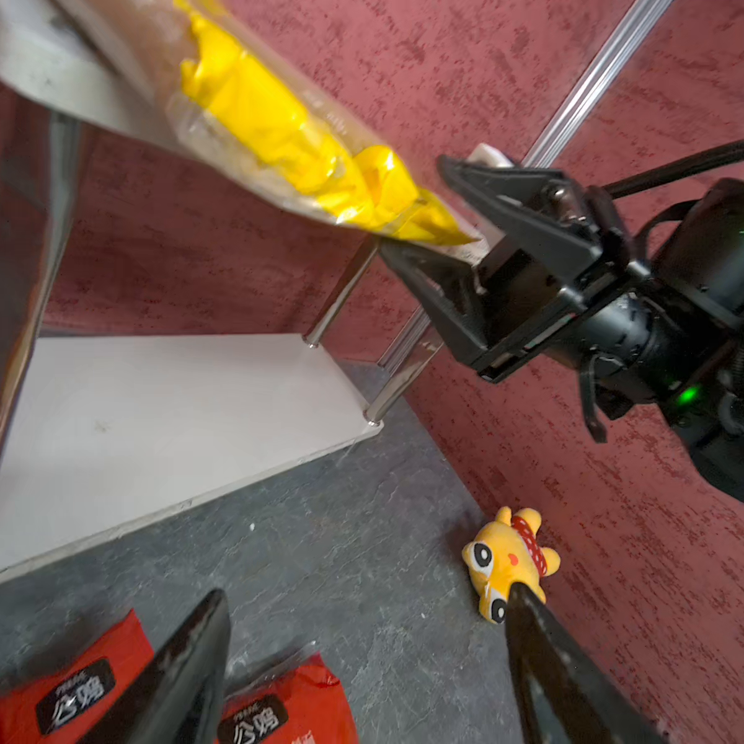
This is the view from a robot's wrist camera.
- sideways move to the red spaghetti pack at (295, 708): 53 mm to the left
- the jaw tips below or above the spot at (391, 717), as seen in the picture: above
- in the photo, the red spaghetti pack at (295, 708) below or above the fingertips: below
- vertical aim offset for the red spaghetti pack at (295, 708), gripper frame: 273 mm down
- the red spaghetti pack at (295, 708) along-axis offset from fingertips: 116 mm
